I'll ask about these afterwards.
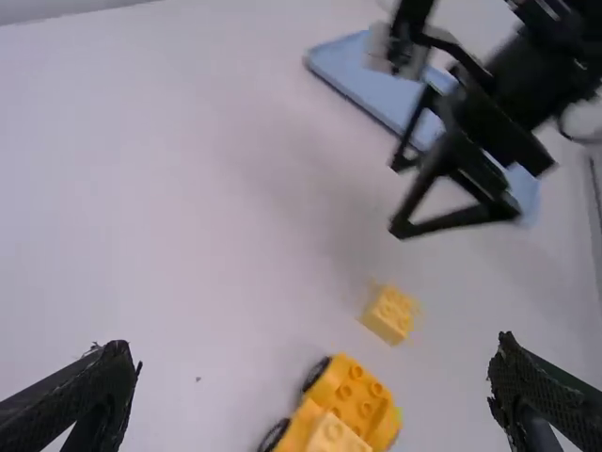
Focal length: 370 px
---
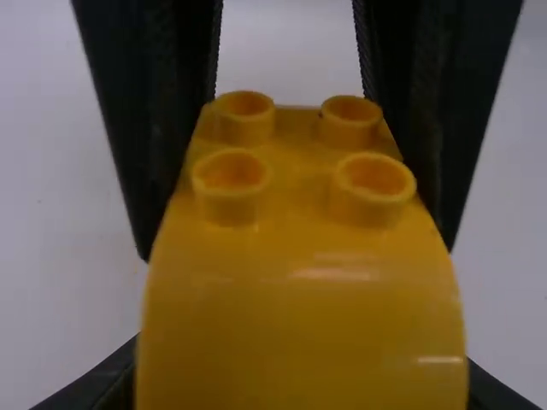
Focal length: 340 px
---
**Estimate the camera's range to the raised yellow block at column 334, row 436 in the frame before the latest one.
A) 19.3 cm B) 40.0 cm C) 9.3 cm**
A

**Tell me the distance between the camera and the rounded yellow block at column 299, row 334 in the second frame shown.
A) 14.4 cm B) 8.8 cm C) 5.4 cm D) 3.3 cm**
D

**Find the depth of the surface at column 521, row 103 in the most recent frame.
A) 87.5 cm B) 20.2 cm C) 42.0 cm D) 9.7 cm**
B

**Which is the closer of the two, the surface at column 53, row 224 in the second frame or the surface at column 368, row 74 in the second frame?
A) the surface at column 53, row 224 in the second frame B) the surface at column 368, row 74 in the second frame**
B

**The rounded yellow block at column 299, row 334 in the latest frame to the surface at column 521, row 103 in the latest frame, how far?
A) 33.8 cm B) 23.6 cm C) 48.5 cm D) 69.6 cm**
B

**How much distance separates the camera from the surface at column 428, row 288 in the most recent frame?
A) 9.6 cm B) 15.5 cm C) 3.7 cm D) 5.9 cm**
C

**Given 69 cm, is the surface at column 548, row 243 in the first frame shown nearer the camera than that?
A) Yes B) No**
A

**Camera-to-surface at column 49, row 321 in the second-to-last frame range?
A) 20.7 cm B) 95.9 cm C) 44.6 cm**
A

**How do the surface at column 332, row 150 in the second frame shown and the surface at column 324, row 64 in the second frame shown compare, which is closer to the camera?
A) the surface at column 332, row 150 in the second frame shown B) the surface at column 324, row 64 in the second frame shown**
A

